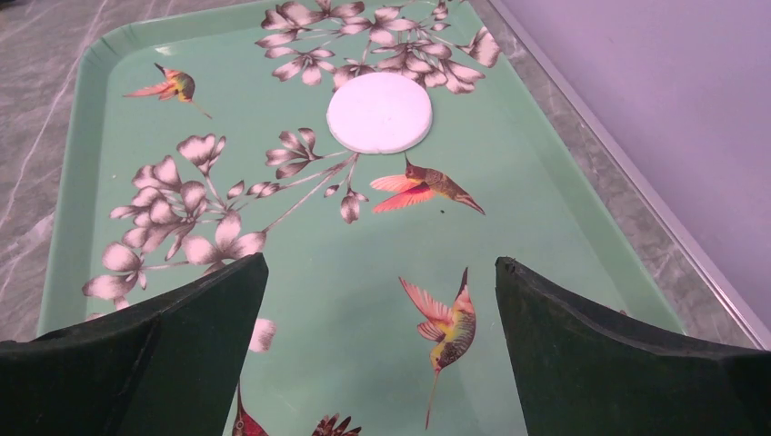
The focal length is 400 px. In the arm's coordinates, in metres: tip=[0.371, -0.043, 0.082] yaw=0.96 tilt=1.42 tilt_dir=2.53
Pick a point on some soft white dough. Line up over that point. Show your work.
Soft white dough: pixel (378, 113)
Spot straight below the gripper: (385, 322)
Offset right in the picture ≈ -0.006 m
Offset up in the picture ≈ 0.145 m
Picture right, in the arm's axes = (cos(yaw), sin(yaw)) = (cos(0.96), sin(0.96)) = (0.574, 0.819)
Picture up, in the arm's axes = (-sin(yaw), cos(yaw)) = (-0.819, 0.574)
Move = offset right * picture right + offset up * picture up = -0.006 * (0.574, 0.819) + 0.145 * (-0.819, 0.574) = (-0.122, 0.078) m
Target = tip + move = (0.371, -0.043) + (-0.122, 0.078) = (0.249, 0.035) m
Distance to move = sqrt((-0.122)^2 + 0.078^2) = 0.145 m
Already lined up (within 0.02 m)? 0.145 >= 0.02, so no
